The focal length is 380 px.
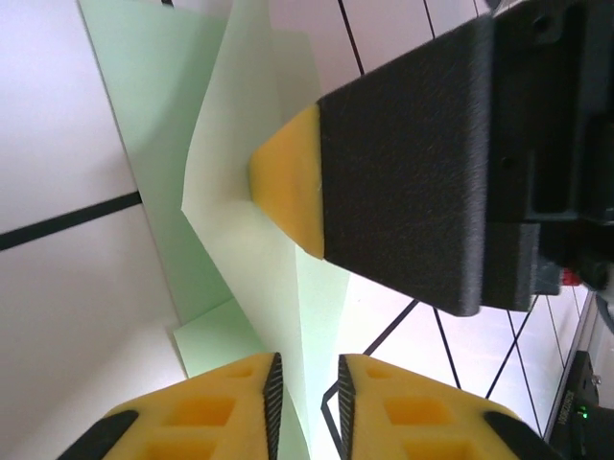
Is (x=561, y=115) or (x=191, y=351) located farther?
(x=191, y=351)

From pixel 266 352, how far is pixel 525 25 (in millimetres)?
120

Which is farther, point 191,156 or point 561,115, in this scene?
point 191,156

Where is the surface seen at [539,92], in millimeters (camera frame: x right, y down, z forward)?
(47, -28, 75)

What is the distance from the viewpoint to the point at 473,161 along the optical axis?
0.070 metres

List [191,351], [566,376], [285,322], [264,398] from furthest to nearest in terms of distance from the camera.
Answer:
1. [566,376]
2. [285,322]
3. [191,351]
4. [264,398]

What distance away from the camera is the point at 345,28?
0.629 feet

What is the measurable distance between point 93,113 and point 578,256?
13.4 centimetres

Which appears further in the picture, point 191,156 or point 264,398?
point 191,156

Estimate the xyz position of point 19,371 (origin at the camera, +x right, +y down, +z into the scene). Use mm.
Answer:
(-68, 33, 89)

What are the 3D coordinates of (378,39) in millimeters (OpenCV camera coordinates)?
(41, -108, 212)

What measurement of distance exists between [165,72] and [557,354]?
17.23 inches

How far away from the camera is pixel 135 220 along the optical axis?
0.366 ft

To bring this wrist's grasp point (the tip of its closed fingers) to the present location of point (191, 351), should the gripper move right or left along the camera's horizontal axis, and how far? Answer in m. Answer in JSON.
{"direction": "left", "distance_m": 0.037}

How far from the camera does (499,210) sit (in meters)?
0.080

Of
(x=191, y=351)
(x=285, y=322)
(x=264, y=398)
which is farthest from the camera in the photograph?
(x=285, y=322)

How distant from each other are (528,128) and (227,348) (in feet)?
0.350

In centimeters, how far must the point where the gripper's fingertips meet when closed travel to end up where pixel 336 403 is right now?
7.7

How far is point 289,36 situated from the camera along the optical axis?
6.42 inches

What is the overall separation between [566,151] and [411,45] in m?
0.193

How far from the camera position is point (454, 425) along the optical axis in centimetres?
6.0

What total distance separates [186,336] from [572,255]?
0.362 ft

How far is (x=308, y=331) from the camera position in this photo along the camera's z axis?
15.3 cm

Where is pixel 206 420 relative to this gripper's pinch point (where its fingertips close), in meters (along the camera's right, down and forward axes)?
(-0.020, 0.002, -0.021)

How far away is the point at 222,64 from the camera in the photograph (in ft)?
0.444

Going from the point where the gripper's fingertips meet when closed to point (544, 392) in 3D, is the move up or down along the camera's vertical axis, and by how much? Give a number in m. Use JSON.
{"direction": "down", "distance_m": 0.112}

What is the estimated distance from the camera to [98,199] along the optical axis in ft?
0.344
